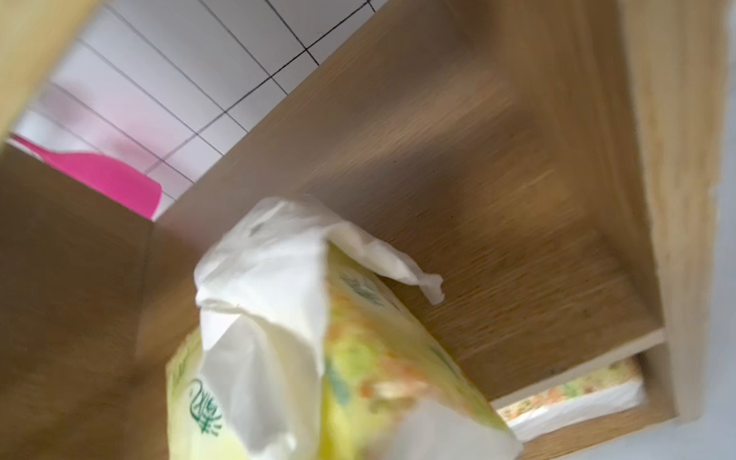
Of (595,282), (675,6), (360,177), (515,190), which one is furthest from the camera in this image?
(360,177)

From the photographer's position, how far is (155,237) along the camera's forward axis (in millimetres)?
325

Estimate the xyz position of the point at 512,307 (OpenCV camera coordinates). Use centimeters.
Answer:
(5.2, 2.6, 14.5)

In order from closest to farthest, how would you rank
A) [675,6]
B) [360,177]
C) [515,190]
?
[675,6], [515,190], [360,177]

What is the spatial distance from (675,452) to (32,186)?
0.432 m

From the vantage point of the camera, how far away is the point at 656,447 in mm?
220

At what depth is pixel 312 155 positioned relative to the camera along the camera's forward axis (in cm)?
24.8

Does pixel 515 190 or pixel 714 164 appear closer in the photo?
pixel 714 164

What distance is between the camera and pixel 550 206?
152mm

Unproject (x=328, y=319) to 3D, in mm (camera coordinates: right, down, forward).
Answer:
(-11, 22, 106)

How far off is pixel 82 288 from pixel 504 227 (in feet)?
0.908

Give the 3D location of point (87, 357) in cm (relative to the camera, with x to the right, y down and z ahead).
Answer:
(-18.1, 7.8, 25.7)

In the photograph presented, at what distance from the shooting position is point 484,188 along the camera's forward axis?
17.2cm

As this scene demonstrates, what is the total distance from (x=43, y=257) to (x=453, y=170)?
0.880ft

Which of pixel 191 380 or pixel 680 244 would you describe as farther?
pixel 191 380

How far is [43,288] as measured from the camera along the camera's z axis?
260 mm

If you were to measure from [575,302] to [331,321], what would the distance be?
0.083m

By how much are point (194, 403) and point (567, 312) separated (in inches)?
5.05

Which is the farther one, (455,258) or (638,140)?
(455,258)

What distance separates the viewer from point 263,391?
10.2 centimetres

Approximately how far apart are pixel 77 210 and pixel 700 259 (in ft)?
1.171

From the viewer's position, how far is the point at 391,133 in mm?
217

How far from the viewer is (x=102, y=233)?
307mm
